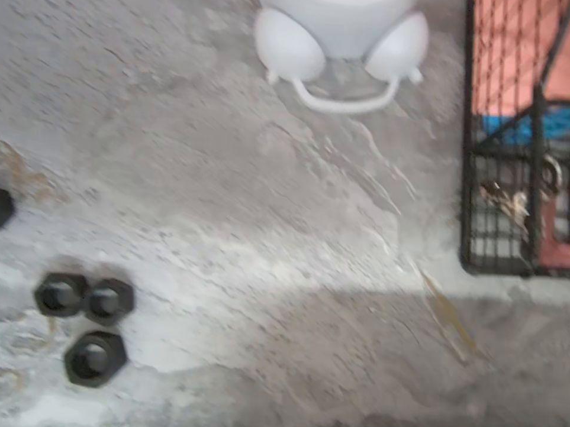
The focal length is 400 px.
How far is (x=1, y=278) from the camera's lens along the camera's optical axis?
20.6cm

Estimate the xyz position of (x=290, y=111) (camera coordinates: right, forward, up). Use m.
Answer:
(0.005, 0.207, 0.047)

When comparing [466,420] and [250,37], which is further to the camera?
[250,37]

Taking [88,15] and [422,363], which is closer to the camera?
[422,363]

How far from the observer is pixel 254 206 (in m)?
0.203

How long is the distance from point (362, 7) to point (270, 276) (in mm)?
120

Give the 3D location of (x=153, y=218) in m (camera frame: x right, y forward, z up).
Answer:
(-0.059, 0.205, -0.003)

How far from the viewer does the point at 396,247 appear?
195 mm

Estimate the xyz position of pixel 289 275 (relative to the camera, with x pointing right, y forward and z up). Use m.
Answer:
(0.003, 0.198, -0.029)

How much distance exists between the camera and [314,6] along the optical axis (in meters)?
0.175

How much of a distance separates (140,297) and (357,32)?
0.151 m

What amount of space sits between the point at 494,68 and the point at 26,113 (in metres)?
0.224

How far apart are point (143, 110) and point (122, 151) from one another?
0.020m

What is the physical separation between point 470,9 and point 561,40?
102 mm

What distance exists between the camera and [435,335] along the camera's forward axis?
18.9cm

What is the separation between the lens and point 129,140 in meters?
0.210

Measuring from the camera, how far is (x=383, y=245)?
0.196 metres

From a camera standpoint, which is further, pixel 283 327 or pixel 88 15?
pixel 88 15

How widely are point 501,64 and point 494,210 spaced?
7.0 centimetres

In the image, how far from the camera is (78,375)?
18.9 centimetres

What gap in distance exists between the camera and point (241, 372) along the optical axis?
194mm
